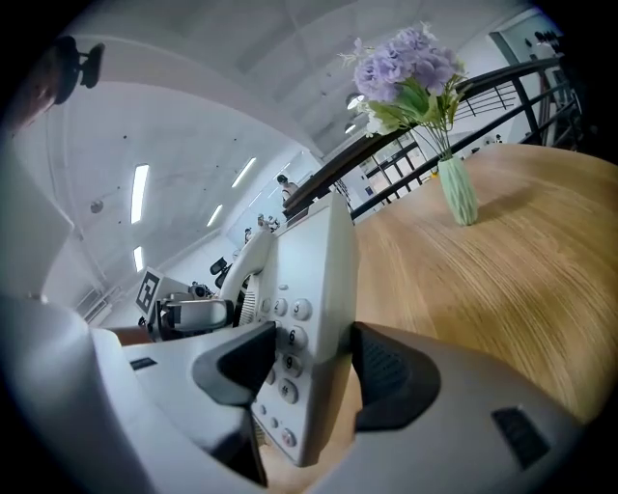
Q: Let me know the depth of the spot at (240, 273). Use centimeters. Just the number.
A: 14.5
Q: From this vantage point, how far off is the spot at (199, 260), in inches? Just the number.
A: 178.2
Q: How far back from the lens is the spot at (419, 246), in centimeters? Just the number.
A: 25.4
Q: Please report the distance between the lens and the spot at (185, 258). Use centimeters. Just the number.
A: 420.5
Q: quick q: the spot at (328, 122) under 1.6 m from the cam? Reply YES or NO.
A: NO
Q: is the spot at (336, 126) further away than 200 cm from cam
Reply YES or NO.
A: YES
